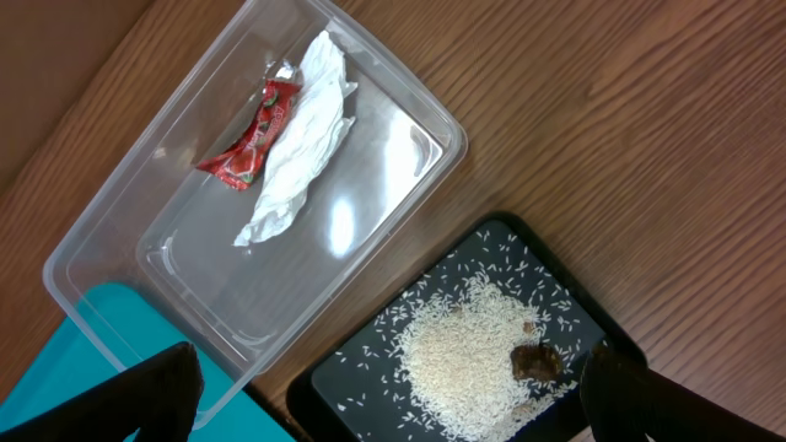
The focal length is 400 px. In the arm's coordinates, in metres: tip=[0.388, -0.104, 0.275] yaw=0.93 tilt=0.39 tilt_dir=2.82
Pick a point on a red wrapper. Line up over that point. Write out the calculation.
Red wrapper: at (236, 166)
Going straight down, the gripper lands at: (430, 237)
Offset right in the picture ≈ -0.181 m
Offset up in the picture ≈ 0.067 m
Picture right, in the arm's axes = (cos(yaw), sin(yaw)) = (cos(0.93), sin(0.93)) = (0.598, 0.802)
Picture up, in the arm's axes = (-sin(yaw), cos(yaw)) = (-0.802, 0.598)
Move = offset right * picture right + offset up * picture up = -0.181 * (0.598, 0.802) + 0.067 * (-0.802, 0.598) = (-0.162, -0.105) m
Goal = tip + move = (0.388, -0.104) + (-0.162, -0.105) = (0.226, -0.209) m
Length of the move = sqrt((-0.162)^2 + (-0.105)^2) = 0.193 m
Already lined up (within 0.02 m)? 0.193 >= 0.02, so no
